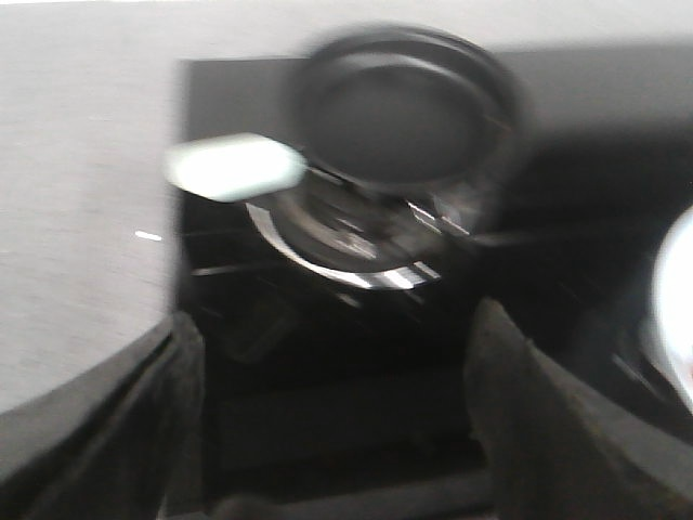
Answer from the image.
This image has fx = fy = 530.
Out of the surface at <481, 290> and the surface at <179, 420>, closest to the camera is the surface at <179, 420>.
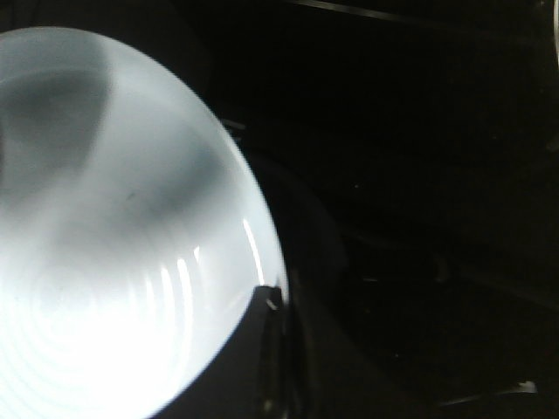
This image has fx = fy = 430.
Out of the surface at <235, 167> and the surface at <429, 250>, closest to the camera is the surface at <235, 167>.
